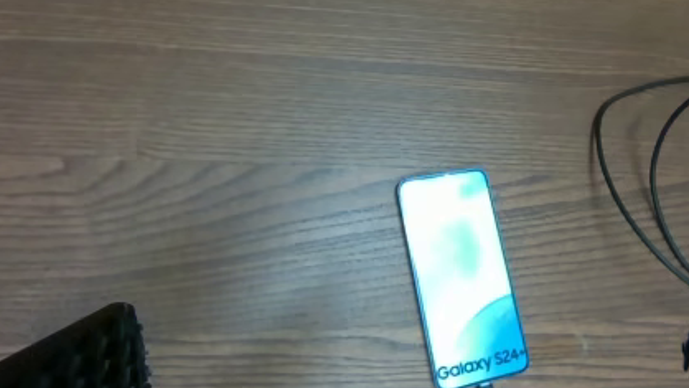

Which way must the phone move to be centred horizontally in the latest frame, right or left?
Left.

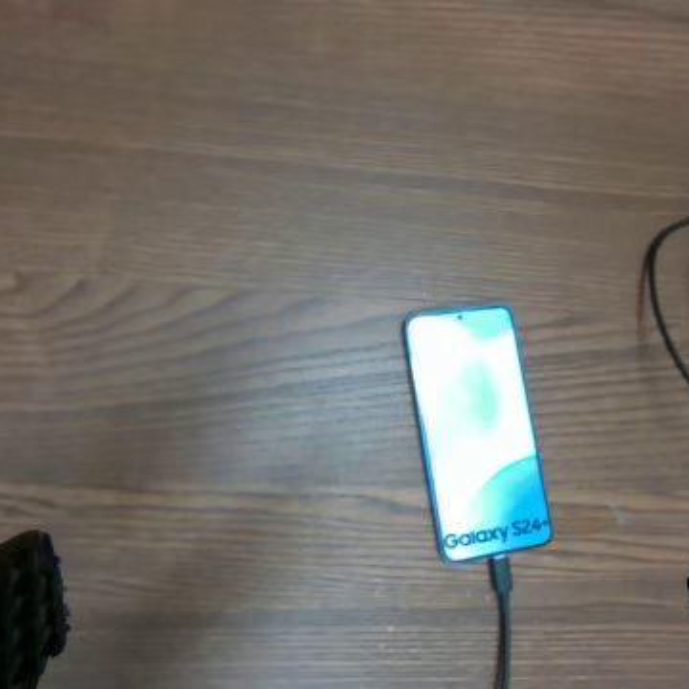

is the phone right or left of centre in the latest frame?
Right.

